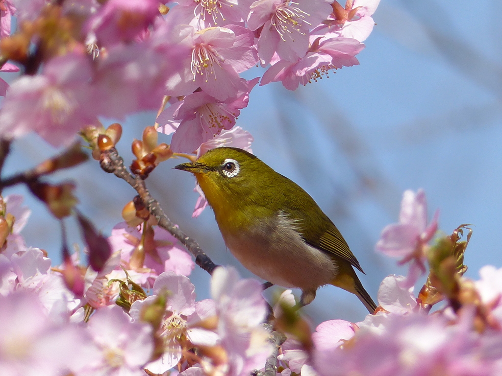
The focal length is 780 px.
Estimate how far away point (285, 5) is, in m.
0.246
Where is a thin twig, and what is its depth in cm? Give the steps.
Pixel: (154, 207)
Endpoints: (103, 152), (213, 270)
Size in the image = sqrt((213 - 103)^2 + (270 - 152)^2) = 161 px
True size: about 5.5 cm
Distance = focal length * true size / size in the image = 780 * 5.5 / 161 = 26.6 cm
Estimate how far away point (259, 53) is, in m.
0.249
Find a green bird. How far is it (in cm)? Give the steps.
Pixel: (275, 225)
Endpoints: (200, 157), (373, 312)
Size in the image = sqrt((373 - 200)^2 + (312 - 157)^2) = 232 px
True size: about 10.4 cm
Distance = focal length * true size / size in the image = 780 * 10.4 / 232 = 35.0 cm
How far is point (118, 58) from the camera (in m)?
0.169
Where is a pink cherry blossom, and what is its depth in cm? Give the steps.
Pixel: (314, 61)
Endpoints: (259, 83), (362, 43)
Size in the image = sqrt((362 - 259)^2 + (83 - 43)^2) = 110 px
True size: about 3.6 cm
Distance = focal length * true size / size in the image = 780 * 3.6 / 110 = 25.5 cm
